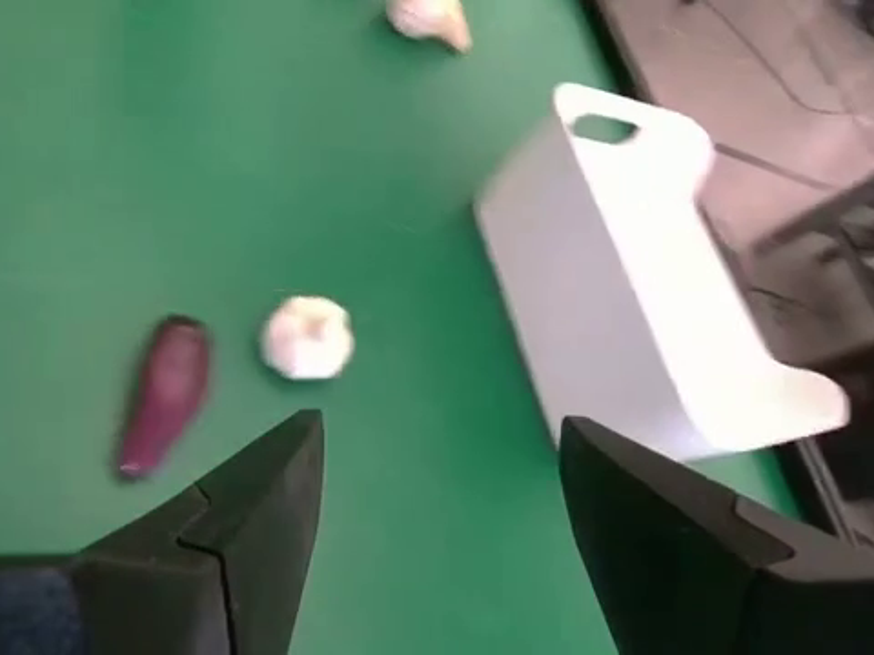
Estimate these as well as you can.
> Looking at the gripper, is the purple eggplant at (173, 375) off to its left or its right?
Left.
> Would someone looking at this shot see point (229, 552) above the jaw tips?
No.
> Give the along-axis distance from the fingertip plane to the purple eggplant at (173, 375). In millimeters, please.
87 mm.
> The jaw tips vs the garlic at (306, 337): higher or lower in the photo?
Lower.
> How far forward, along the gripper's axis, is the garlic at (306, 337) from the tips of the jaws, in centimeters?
11.6 cm.
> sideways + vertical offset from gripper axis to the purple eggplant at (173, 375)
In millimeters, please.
Left 83 mm; down 29 mm.
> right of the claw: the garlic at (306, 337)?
No.
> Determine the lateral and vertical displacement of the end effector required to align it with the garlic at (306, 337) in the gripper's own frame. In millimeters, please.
Left 42 mm; down 27 mm.
